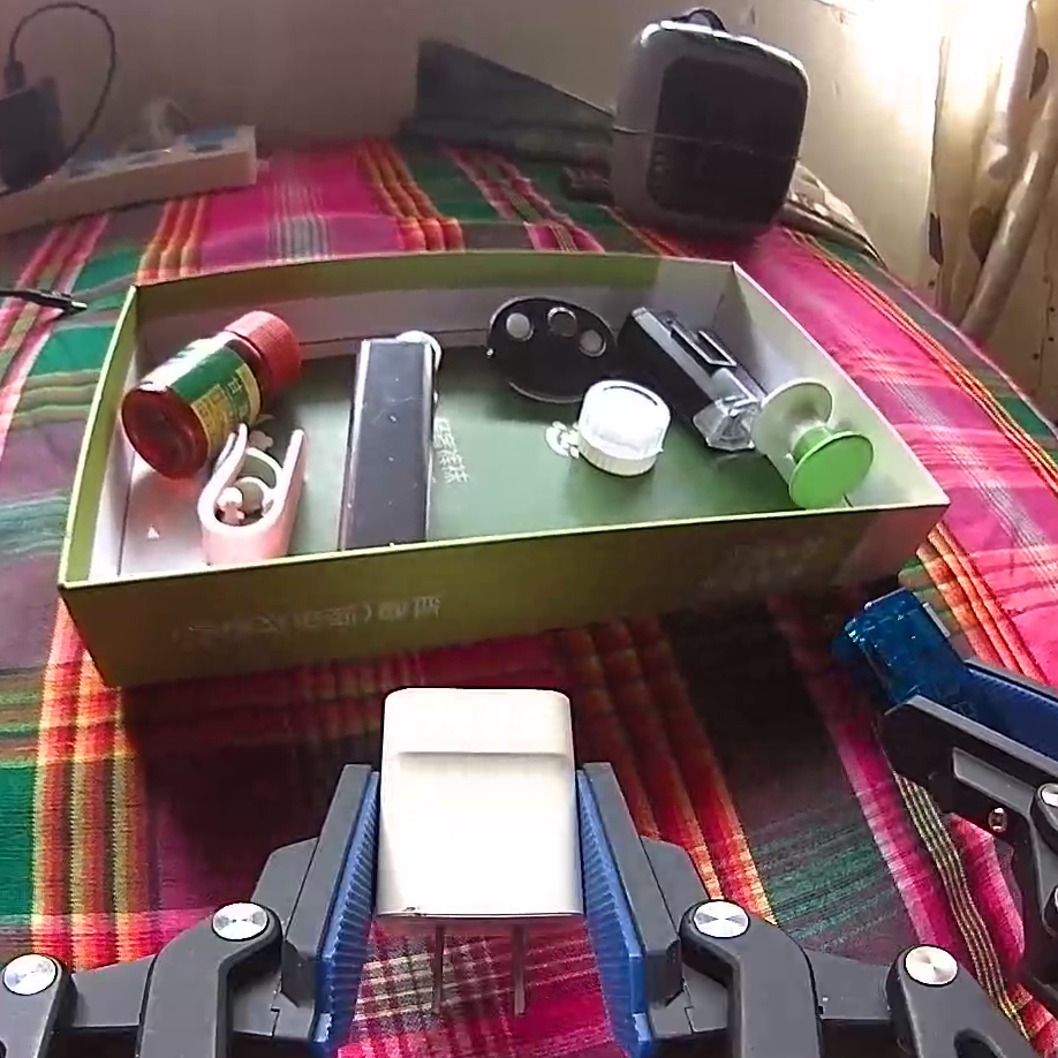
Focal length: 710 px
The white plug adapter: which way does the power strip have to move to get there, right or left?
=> right
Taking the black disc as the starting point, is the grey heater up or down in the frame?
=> up
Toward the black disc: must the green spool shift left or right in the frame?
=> left
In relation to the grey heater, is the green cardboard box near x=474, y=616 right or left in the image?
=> left
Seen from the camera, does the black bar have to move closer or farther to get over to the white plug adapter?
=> closer
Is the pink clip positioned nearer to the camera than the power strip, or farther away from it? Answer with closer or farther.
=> closer
